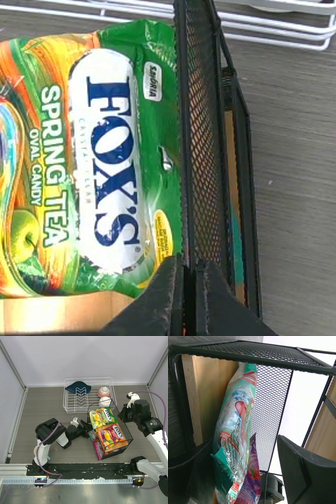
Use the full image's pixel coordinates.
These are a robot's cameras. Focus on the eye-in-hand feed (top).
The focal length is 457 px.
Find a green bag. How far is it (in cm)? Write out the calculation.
Location: (39, 169)
Edges: (27, 40), (40, 294)
Apparent size = √((40 − 27)² + (294 − 40)²) = 254 px
Actual size ≈ 11.6 cm
Depth = focal length × actual size / apparent size = 457 × 11.6 / 254 = 20.9 cm
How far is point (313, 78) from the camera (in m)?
0.366
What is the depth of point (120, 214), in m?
0.195
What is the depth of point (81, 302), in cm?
21.3
